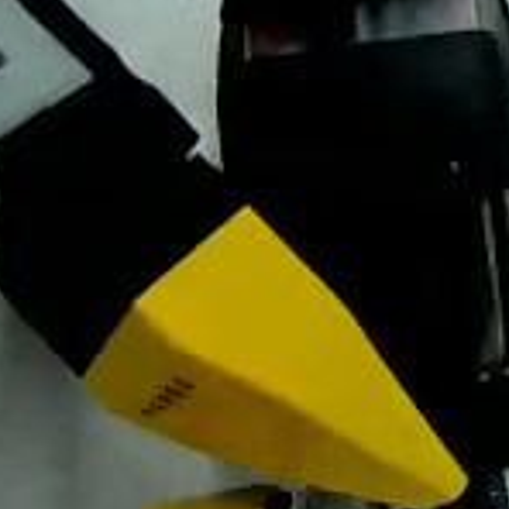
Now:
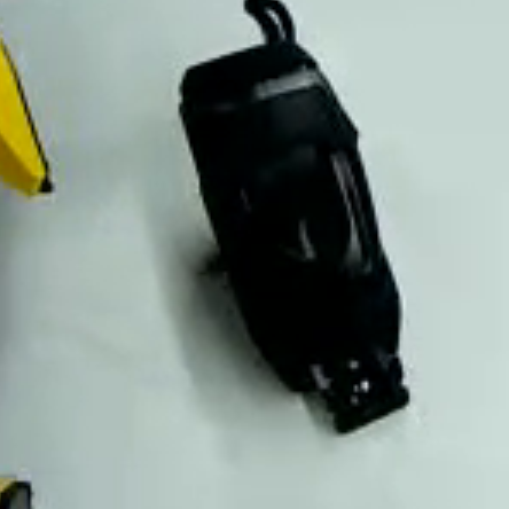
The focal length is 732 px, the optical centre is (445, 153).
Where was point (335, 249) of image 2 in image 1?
[469, 347]
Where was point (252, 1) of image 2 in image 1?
out of view
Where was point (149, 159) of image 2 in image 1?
hidden
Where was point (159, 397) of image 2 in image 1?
hidden
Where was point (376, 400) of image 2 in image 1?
out of view
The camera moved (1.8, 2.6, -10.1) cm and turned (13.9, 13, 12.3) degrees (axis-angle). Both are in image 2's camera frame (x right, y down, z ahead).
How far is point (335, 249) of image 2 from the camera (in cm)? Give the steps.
Same point in image 1: (469, 347)
Lens distortion: small
With the camera's turn undone = (469, 347) rotated by (-13.9, -13, -12.3) degrees = (362, 566)
Disparity in y = 566 - 249 = 317 px
Pixels from centre = 566 - 153 = 413 px
Depth = (focal length · move down - pixels from centre · move ahead) / disparity = (732 · 2.6 - 413 · (-10.1)) / 317 = (1903.2 - (-4171.3)) / 317 = 6074.5 / 317 = 19.2 cm
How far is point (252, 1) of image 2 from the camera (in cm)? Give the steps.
Same point in image 1: out of view, so can't triangulate
Estimated depth ≈ 41.3 cm
